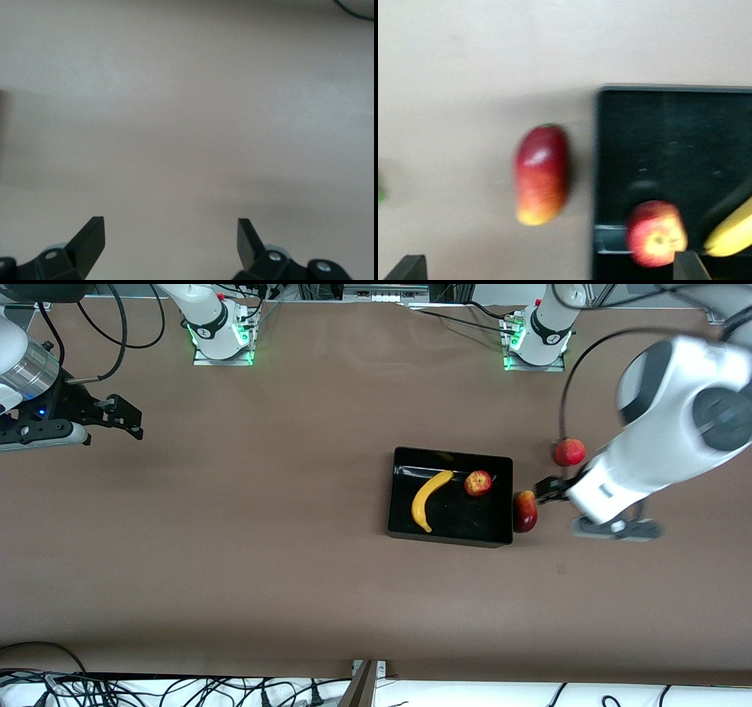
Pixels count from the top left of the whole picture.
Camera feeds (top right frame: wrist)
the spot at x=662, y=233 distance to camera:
47.1 centimeters
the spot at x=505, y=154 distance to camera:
52.2 centimeters
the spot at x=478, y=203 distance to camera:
53.9 centimeters
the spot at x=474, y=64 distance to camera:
49.6 centimeters
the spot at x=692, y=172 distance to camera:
52.3 centimeters
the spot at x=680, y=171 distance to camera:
52.3 centimeters
